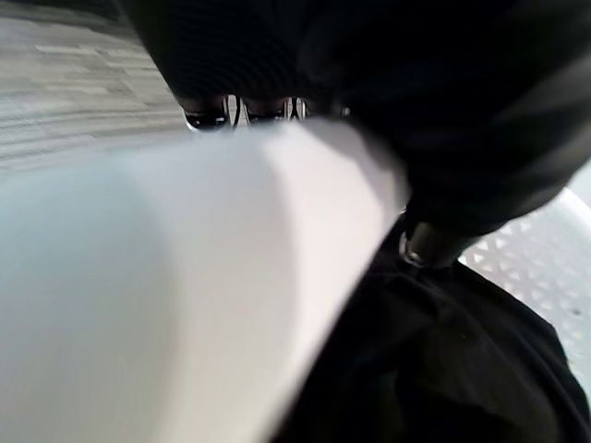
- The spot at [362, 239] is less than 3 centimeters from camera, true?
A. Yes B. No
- B. No
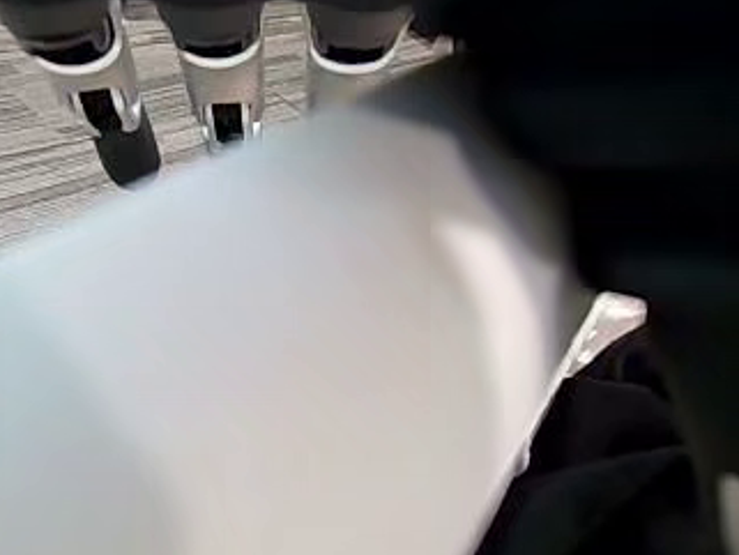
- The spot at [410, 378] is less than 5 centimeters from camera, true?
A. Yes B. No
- B. No
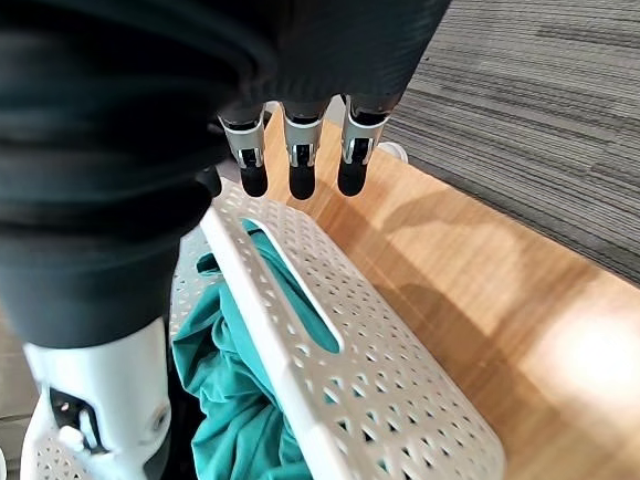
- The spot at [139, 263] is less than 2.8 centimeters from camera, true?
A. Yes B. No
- B. No
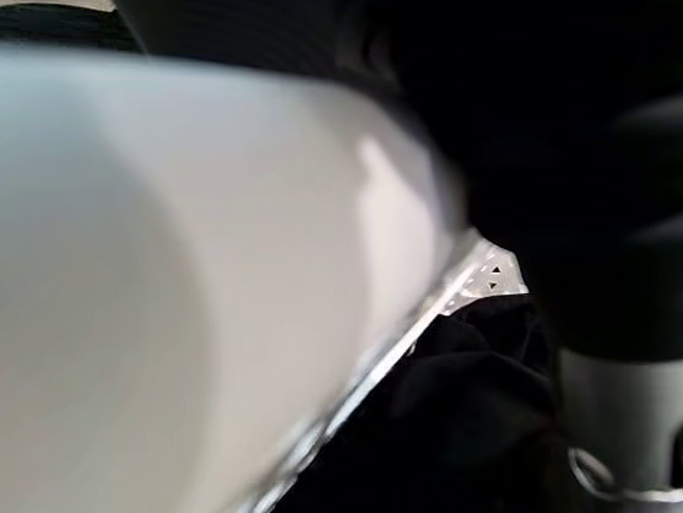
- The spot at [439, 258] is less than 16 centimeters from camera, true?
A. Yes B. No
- A. Yes
